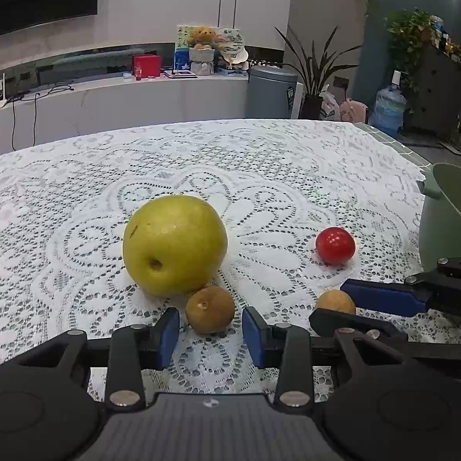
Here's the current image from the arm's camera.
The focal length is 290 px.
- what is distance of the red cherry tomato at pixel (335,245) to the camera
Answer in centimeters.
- The depth is 20.0 cm.
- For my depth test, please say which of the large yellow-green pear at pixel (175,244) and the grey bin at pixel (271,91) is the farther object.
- Looks like the grey bin.
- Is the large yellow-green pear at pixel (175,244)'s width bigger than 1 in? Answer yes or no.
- Yes.
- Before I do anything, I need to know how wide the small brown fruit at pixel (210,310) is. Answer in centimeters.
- I'd estimate 2.8 cm.
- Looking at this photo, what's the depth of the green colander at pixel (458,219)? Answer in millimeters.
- About 139 mm from the camera.
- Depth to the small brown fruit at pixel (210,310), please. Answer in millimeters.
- Close to 150 mm.
